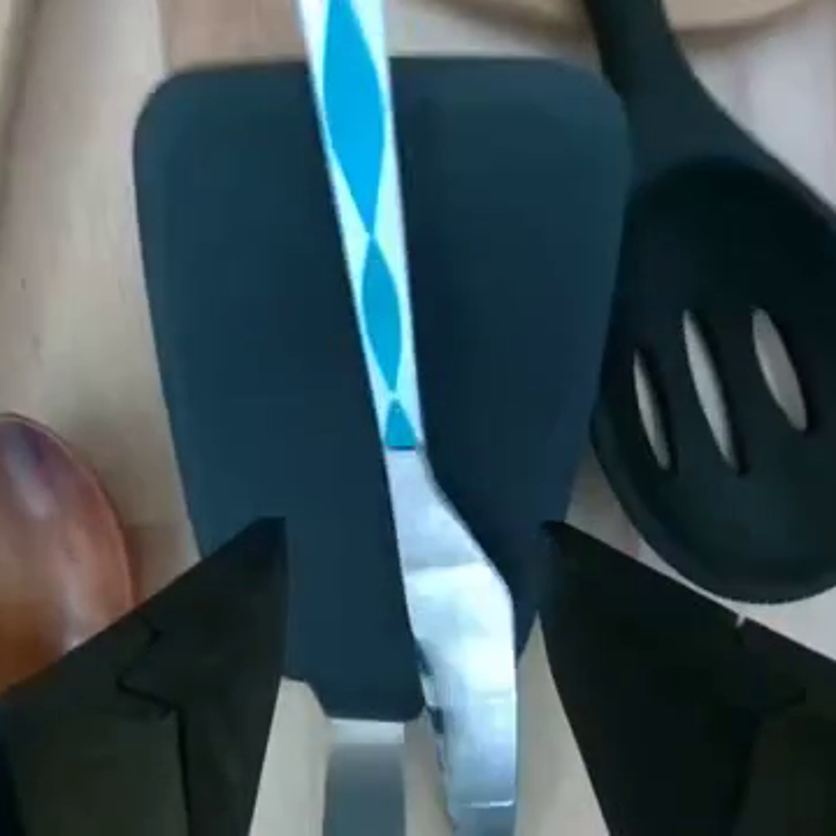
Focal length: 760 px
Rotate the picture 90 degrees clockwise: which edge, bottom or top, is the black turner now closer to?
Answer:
Top
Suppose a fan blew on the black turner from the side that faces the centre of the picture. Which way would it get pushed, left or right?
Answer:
Left
